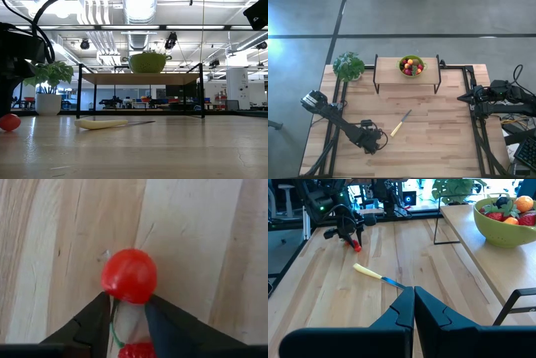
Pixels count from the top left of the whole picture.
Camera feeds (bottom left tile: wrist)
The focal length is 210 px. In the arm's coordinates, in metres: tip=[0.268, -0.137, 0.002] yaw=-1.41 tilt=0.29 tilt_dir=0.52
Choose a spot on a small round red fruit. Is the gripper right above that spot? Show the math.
Small round red fruit: pixel (129, 275)
Spot straight below the gripper: (128, 301)
Error right in the image ≈ 0.000 m
Error up in the image ≈ 0.015 m
Image right, in the arm's axes = (cos(yaw), sin(yaw)) = (cos(-1.41), sin(-1.41)) = (0.160, -0.987)
Image up, in the arm's axes = (-sin(yaw), cos(yaw)) = (0.987, 0.160)
Move = error right * image right + error up * image up = 0.000 * (0.160, -0.987) + 0.015 * (0.987, 0.160) = (0.015, 0.002) m
Target = tip + move = (0.268, -0.137) + (0.015, 0.002) = (0.283, -0.135) m
Distance to move = sqrt(0.015^2 + 0.002^2) = 0.015 m
Lined up (within 0.02 m)? 0.015 < 0.02, so yes
